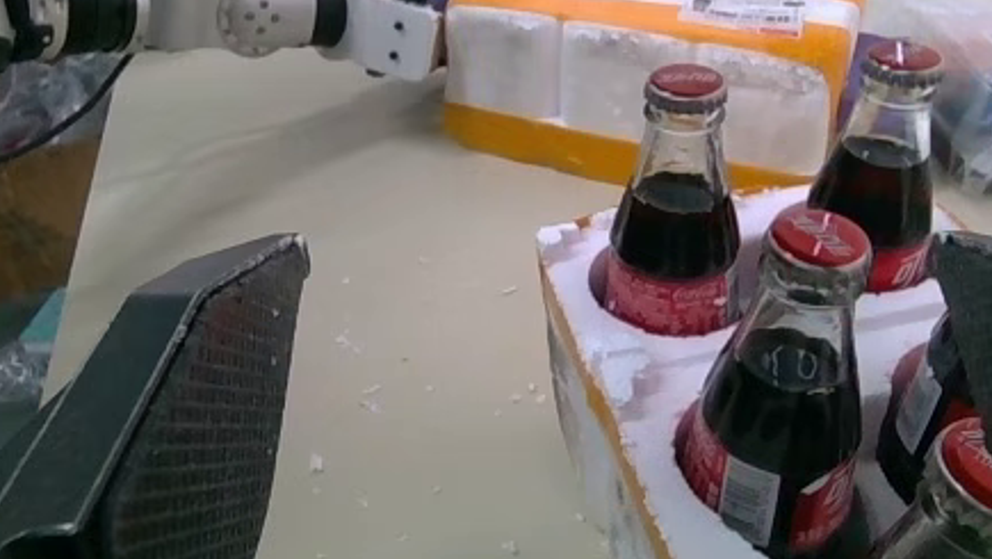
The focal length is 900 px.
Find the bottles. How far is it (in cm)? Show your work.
Position in the image: (769, 352)
Opposite edges: (694, 400), (861, 402)
Apparent size = sqrt((861 - 694)^2 + (402 - 400)^2) = 167 px
Actual size: about 4.7 cm
Depth = focal length * actual size / apparent size = 900 * 4.7 / 167 = 25.3 cm
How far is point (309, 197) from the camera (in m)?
0.58
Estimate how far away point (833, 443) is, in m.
0.25
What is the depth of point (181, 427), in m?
0.07
